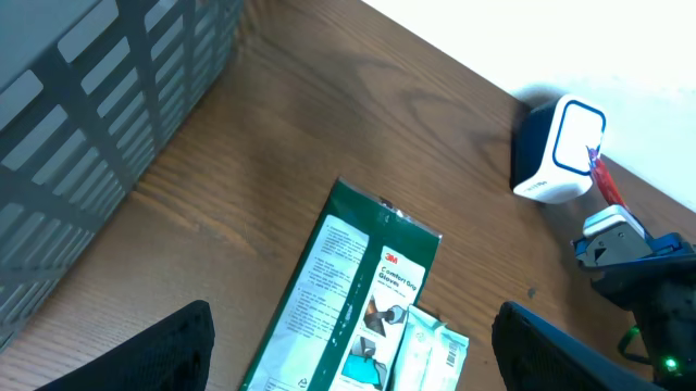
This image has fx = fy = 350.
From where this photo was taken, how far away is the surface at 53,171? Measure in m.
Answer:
0.143 meters
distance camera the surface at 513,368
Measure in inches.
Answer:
3.3 inches
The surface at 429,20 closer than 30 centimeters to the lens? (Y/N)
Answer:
N
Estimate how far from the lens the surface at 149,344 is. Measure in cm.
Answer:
7.0 centimeters
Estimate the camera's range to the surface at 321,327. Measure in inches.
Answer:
13.2 inches
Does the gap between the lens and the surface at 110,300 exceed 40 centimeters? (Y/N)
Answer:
N
